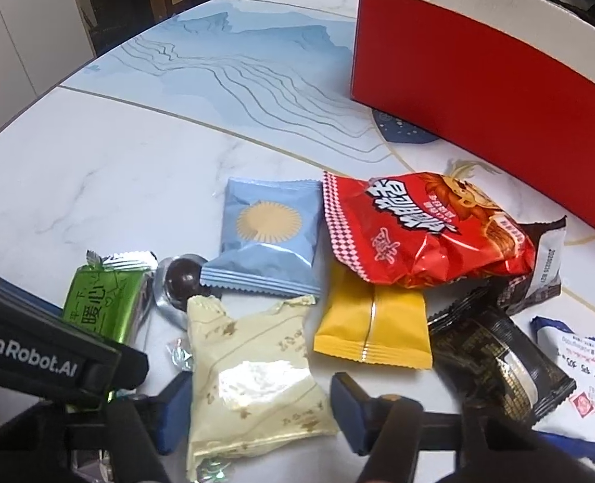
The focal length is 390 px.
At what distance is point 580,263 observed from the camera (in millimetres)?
224

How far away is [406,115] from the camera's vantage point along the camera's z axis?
294mm

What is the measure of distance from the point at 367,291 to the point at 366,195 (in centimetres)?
6.2

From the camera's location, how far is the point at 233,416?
0.413ft

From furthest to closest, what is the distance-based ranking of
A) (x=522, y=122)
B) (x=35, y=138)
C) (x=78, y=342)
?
1. (x=35, y=138)
2. (x=522, y=122)
3. (x=78, y=342)

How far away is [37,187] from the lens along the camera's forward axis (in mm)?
254

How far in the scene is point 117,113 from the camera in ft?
1.01

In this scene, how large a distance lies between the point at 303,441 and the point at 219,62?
346mm

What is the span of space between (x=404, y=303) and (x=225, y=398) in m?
0.09

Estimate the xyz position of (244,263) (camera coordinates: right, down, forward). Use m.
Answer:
(-0.027, 0.011, 0.194)

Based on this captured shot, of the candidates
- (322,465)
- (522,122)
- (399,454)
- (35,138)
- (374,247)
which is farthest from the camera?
(35,138)

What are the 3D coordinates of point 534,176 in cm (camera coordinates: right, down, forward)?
(18.3, -5.5, 25.6)

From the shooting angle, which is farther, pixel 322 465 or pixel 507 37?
pixel 507 37

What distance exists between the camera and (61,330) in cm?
8.2

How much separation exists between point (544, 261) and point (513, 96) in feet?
0.39

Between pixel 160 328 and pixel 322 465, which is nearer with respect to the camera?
pixel 322 465

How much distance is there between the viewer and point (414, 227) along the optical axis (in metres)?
0.18

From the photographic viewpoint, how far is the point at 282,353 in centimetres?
14.3

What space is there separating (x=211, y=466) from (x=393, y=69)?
28.1 cm

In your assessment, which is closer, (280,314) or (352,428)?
(352,428)

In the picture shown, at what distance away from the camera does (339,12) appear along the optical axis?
0.45m

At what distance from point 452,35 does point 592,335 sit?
213 millimetres

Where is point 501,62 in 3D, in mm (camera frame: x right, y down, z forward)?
(134, -121, 210)
